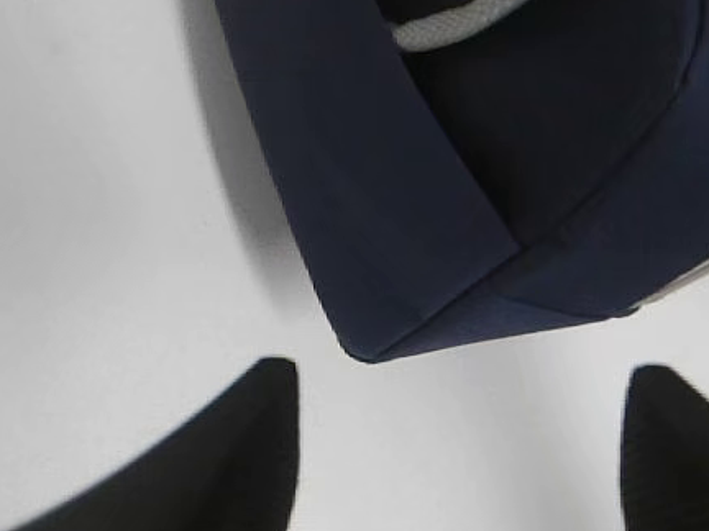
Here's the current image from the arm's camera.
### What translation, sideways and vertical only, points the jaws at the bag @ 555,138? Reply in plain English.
0.9 in to the right and 0.9 in up to line up with the bag @ 555,138.

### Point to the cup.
No cup in view, so I can't say.

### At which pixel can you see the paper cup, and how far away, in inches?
No paper cup in view, so I can't say.

